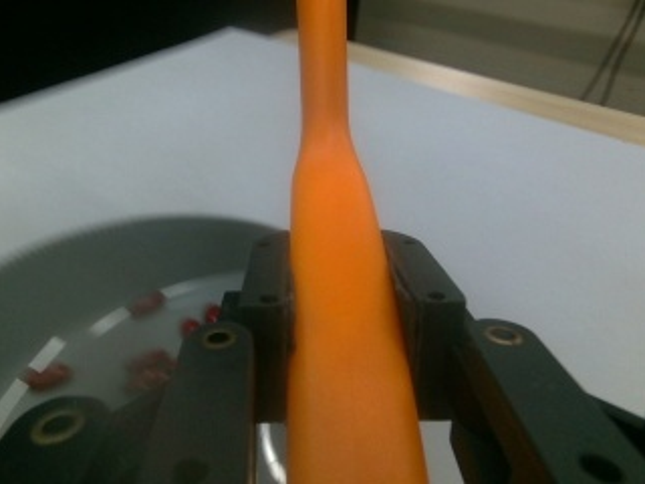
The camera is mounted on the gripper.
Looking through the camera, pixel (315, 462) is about 2.6 inches away.
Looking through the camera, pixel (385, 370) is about 3.1 inches away.
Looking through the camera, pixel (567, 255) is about 8.6 inches away.
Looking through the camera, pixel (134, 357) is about 6.7 inches away.
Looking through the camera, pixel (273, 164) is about 11.0 inches away.
